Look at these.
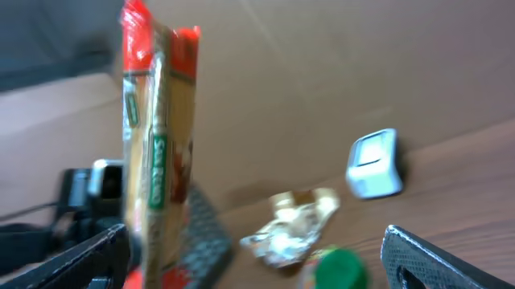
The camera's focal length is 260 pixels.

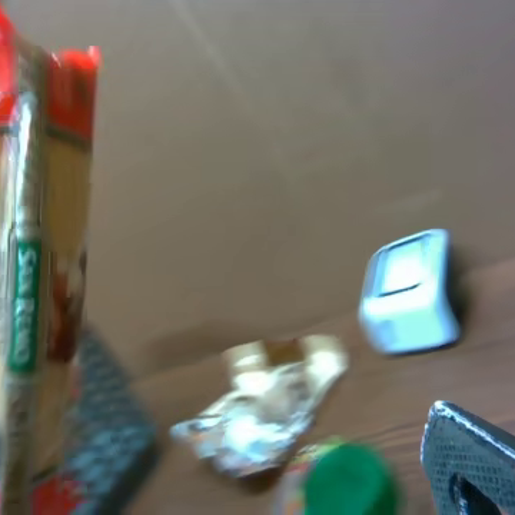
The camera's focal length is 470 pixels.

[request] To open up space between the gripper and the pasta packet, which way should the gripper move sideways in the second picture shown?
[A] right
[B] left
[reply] A
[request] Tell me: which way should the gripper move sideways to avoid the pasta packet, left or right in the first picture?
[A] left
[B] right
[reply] B
